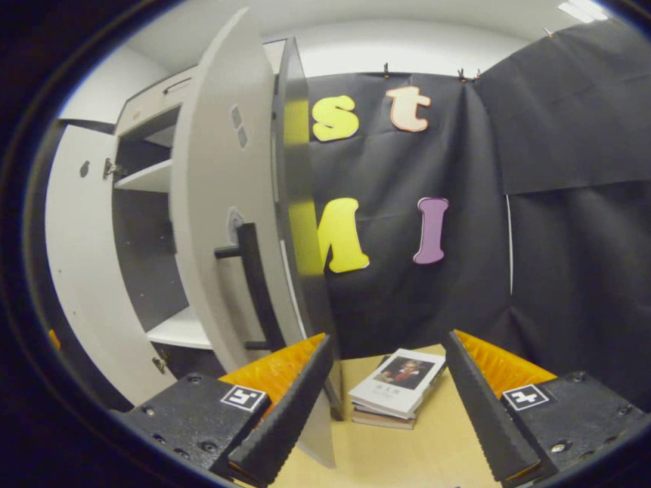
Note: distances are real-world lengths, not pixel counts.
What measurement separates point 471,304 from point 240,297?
3.423 feet

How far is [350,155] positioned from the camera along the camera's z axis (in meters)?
0.93

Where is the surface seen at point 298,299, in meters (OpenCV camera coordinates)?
(-0.052, 0.111, 0.423)

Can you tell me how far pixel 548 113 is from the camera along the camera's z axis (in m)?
0.43

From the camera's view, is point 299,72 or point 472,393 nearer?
point 472,393

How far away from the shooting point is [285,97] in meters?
0.38

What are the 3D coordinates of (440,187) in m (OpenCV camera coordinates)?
(0.463, -0.268, 0.892)

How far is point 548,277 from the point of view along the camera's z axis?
0.63 metres

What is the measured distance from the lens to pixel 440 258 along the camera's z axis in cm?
93.0

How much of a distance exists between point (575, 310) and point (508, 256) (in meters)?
0.43

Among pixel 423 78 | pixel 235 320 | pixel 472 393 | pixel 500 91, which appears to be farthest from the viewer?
pixel 423 78

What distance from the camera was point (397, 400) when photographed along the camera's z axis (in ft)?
1.50

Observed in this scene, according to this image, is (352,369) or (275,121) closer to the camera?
(275,121)

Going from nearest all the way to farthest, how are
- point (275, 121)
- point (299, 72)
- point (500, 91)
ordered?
point (275, 121) < point (299, 72) < point (500, 91)

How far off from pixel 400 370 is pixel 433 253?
1.860ft

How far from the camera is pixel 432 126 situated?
2.818 ft

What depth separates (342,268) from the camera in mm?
971

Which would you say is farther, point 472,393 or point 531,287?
point 531,287

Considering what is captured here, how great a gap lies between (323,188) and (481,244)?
72.5cm

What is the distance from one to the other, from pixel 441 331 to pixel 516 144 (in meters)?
1.01

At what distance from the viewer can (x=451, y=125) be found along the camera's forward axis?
831 millimetres

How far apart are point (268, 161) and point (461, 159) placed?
86.5 centimetres

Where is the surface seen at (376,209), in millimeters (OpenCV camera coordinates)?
(199, -156, 941)
